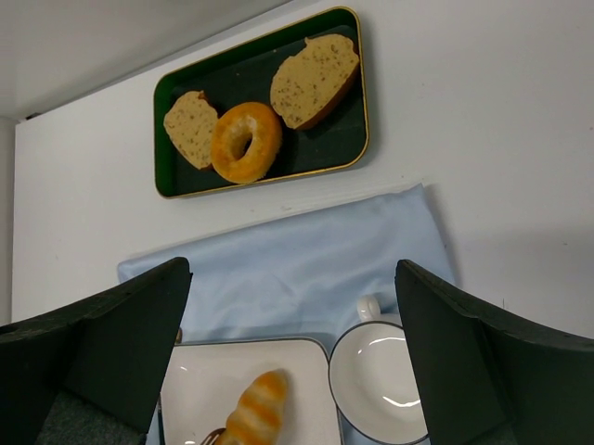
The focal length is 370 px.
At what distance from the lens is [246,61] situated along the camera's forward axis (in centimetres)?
47.3

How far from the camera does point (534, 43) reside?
1.072ft

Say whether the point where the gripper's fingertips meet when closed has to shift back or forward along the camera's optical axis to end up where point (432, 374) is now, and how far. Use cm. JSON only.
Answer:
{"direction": "back", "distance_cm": 4.3}

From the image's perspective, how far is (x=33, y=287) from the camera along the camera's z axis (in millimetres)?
680

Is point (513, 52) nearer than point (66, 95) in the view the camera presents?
Yes

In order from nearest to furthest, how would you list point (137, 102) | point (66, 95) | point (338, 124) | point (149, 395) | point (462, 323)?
point (462, 323), point (149, 395), point (338, 124), point (137, 102), point (66, 95)

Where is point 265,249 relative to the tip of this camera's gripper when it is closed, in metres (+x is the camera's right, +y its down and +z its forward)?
(-0.041, 0.017, 0.286)

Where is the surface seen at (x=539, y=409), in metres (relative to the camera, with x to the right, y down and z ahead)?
(0.039, 0.031, 0.060)

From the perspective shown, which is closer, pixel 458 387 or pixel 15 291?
pixel 458 387

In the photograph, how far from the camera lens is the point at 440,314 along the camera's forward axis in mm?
99

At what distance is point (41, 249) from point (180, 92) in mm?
427

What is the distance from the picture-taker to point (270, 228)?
43.3 cm

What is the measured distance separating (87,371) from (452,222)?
33.0 cm

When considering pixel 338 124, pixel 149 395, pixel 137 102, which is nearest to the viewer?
pixel 149 395

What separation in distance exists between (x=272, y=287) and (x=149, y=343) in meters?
0.321

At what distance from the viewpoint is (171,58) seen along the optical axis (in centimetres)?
54.9

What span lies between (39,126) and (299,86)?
607 millimetres

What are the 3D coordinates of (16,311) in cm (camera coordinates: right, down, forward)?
(-56.4, 18.0, 70.2)

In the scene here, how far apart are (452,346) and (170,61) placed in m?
0.586

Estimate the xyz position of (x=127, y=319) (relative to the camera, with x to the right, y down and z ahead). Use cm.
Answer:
(-4.8, 2.7, 9.8)

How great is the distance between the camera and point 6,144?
2.428 feet

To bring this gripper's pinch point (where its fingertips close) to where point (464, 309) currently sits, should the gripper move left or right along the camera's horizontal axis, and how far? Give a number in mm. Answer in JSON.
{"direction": "right", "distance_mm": 46}

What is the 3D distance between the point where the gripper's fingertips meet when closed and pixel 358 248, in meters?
0.234

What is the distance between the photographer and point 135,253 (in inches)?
21.80

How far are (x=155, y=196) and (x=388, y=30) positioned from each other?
0.388 metres

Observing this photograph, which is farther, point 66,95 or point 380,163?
point 66,95

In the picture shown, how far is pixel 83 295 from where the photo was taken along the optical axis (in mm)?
608
